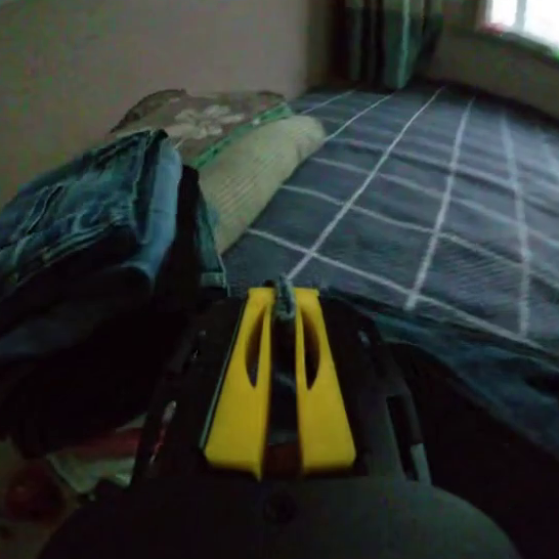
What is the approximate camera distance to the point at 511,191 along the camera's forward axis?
812mm

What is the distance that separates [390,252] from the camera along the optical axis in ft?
2.179

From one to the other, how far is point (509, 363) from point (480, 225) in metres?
0.437

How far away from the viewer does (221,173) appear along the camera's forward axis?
0.666 meters

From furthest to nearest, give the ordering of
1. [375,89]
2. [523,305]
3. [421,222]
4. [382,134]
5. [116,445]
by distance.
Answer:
[375,89] → [382,134] → [421,222] → [523,305] → [116,445]

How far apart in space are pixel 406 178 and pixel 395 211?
0.694 feet

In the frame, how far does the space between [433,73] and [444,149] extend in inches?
55.64

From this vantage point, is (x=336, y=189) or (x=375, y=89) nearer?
(x=336, y=189)

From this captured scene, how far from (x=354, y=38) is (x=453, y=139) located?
108.6 cm

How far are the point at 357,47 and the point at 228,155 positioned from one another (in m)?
1.644

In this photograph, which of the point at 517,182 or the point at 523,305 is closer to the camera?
the point at 523,305

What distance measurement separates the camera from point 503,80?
1481 mm

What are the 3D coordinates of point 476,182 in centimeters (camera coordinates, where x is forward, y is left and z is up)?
(85.3, -69.7, 34.8)

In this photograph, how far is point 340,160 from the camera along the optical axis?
0.988m

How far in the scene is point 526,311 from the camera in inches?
19.96

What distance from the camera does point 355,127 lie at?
3.963 ft

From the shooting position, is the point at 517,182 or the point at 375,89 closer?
the point at 517,182

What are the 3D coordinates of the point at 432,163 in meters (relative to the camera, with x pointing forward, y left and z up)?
(0.954, -0.576, 0.442)

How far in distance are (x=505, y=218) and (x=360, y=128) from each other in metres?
0.770

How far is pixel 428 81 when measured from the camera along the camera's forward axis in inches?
71.10

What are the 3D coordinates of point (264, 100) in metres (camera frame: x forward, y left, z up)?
(0.846, 0.049, 0.585)

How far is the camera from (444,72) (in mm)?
1701

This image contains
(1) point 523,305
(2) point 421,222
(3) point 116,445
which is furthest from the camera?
(2) point 421,222
